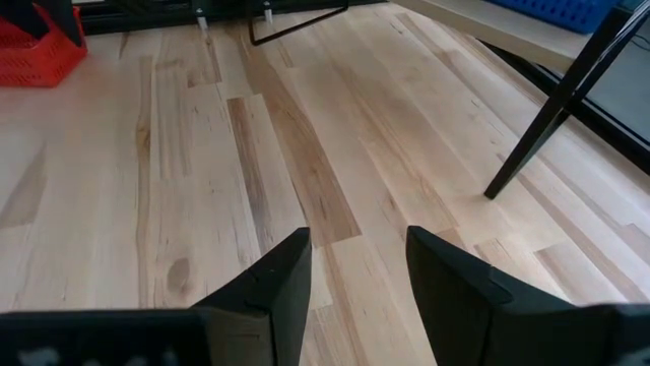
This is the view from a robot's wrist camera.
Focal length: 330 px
Estimate how far from the lens the shelf plank seen at (x=531, y=39) is. Use a full sentence.
The distance between the camera and the shelf plank seen at (x=531, y=39) comes out to 22.5 cm.
What move in the plane at right angles to the fingers makes the tool tip face the shelf plank seen at (x=531, y=39) head-on? Use a full sentence.
Along its own axes, the gripper should go toward the shelf plank seen at (x=531, y=39) by 12.7 cm right and 7.0 cm up.
